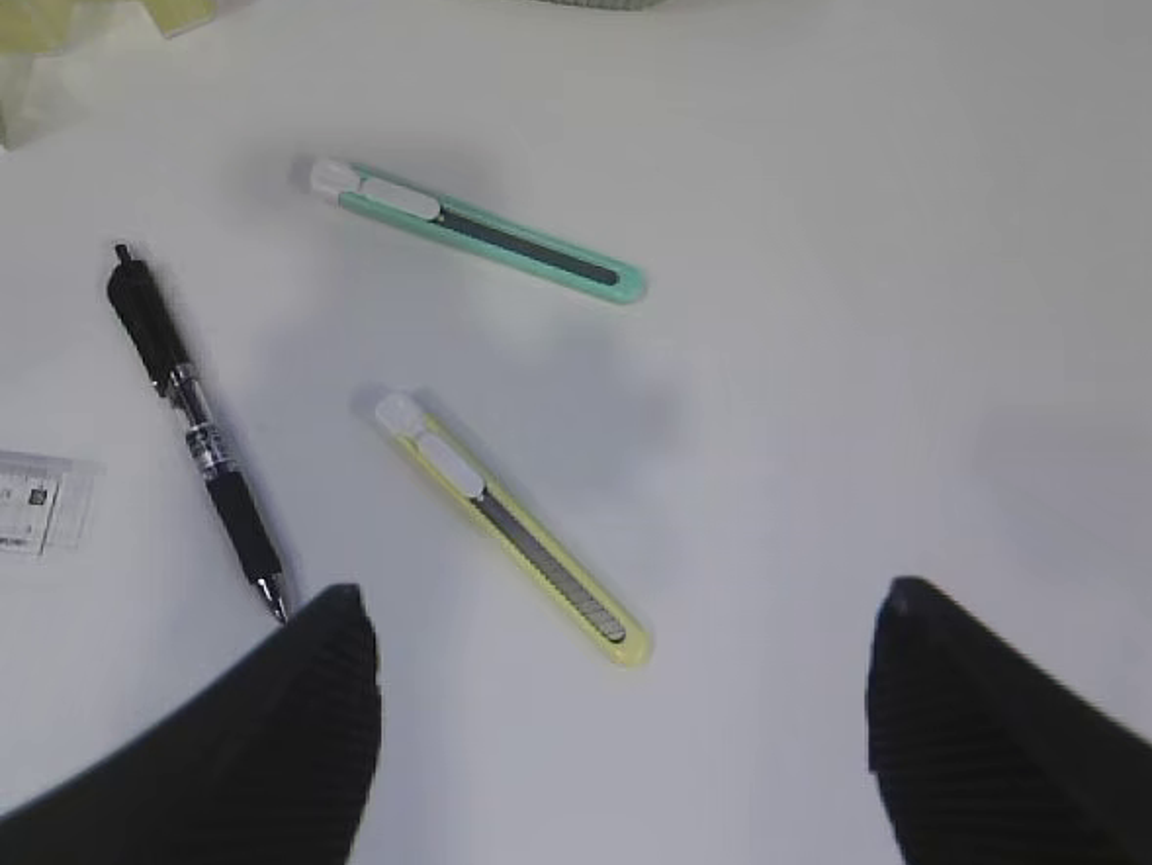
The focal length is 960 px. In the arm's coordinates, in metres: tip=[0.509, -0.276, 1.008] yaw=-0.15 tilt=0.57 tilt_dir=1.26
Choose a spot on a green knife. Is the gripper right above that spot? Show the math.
Green knife: pixel (480, 235)
Spot straight below the gripper: (546, 565)
Error right in the picture ≈ -0.024 m
Error up in the picture ≈ 0.122 m
Picture right, in the arm's axes = (cos(yaw), sin(yaw)) = (cos(-0.15), sin(-0.15)) = (0.989, -0.149)
Picture up, in the arm's axes = (-sin(yaw), cos(yaw)) = (0.149, 0.989)
Move = error right × picture right + error up × picture up = -0.024 × (0.989, -0.149) + 0.122 × (0.149, 0.989) = (-0.006, 0.124) m
Target = tip + move = (0.509, -0.276) + (-0.006, 0.124) = (0.503, -0.152) m
Length of the move = √((-0.006)² + 0.124²) = 0.124 m
Lined up (within 0.02 m)? 0.124 ≥ 0.02, so no
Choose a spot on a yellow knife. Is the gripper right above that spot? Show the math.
Yellow knife: pixel (507, 527)
Spot straight below the gripper: (546, 565)
Error right in the picture ≈ -0.014 m
Error up in the picture ≈ 0.013 m
Picture right, in the arm's axes = (cos(yaw), sin(yaw)) = (cos(-0.15), sin(-0.15)) = (0.989, -0.149)
Picture up, in the arm's axes = (-sin(yaw), cos(yaw)) = (0.149, 0.989)
Move = error right × picture right + error up × picture up = -0.014 × (0.989, -0.149) + 0.013 × (0.149, 0.989) = (-0.012, 0.015) m
Target = tip + move = (0.509, -0.276) + (-0.012, 0.015) = (0.497, -0.261) m
Length of the move = √((-0.012)² + 0.015²) = 0.019 m
Lined up (within 0.02 m)? 0.019 < 0.02, so yes
